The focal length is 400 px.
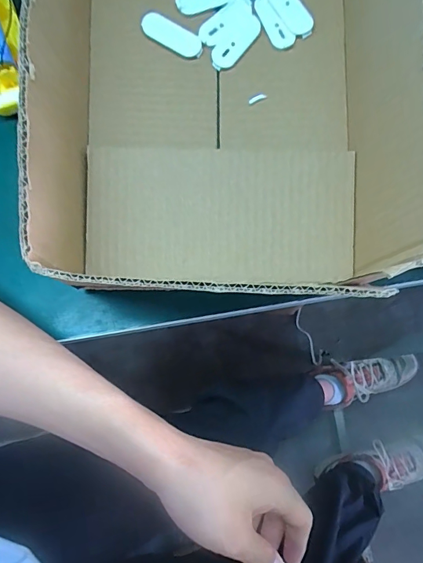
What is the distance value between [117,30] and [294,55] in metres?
0.140

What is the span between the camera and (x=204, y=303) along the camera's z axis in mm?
299

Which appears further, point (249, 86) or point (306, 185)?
point (249, 86)

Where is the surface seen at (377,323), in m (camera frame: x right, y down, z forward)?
(0.425, 0.120, 1.006)

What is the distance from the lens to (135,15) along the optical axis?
1.136ft

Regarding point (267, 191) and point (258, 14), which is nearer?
point (267, 191)

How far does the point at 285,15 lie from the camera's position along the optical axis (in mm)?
349

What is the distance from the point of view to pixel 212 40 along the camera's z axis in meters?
0.347

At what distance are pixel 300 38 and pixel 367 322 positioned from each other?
0.805 m

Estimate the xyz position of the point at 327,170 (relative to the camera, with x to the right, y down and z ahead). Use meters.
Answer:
(0.086, -0.077, 0.306)

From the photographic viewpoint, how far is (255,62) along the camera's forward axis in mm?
345

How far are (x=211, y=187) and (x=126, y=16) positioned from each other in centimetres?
15.8

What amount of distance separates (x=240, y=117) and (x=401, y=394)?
0.983 m

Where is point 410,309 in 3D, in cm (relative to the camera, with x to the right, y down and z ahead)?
(48.6, 8.0, 96.3)

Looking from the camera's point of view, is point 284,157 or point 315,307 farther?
point 315,307

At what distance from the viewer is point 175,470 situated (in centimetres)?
23.3

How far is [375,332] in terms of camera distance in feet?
3.345

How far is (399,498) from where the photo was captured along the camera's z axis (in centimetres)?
102.4

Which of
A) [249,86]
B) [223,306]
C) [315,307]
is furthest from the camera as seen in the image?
[315,307]

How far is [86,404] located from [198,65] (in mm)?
273

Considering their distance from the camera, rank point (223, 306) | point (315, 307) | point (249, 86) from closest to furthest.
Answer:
point (223, 306) < point (249, 86) < point (315, 307)

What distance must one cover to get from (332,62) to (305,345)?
859 mm

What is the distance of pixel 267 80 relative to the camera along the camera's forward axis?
33.8cm
